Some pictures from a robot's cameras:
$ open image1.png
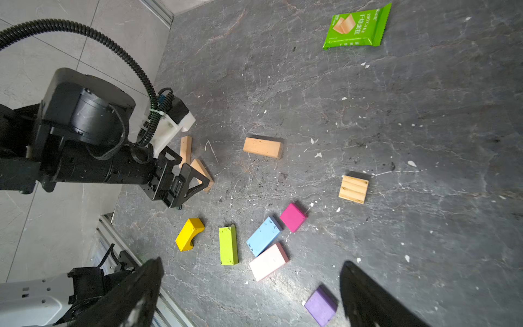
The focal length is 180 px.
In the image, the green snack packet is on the right.
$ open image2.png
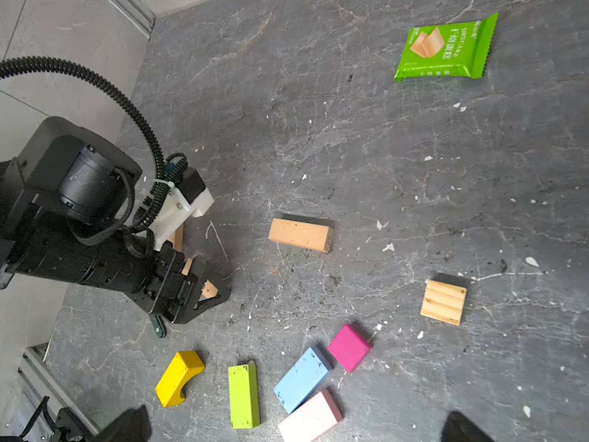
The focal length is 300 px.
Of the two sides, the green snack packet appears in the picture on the right.
